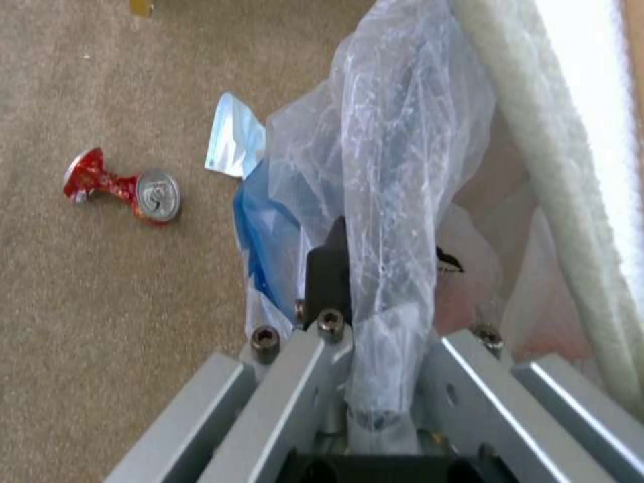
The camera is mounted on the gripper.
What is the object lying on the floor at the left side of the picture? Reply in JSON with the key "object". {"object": "crushed red can"}
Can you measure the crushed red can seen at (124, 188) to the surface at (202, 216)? About 10.0 cm.
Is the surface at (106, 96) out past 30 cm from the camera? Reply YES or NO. YES.
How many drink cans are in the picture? There is one drink can.
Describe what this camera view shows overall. A metal gripper reaches in from the bottom of the view, with clear, crinkled plastic between its jaws. More plastic packaging, some of it blue, lies around it, and a thick, pale padded sheet is on the right. A crushed red can lies on the brownish floor to the left.
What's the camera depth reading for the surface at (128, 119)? About 47.5 cm.
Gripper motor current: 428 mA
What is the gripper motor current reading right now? The gripper motor current reads 428 mA.
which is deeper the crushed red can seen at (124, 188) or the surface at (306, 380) The crushed red can seen at (124, 188).
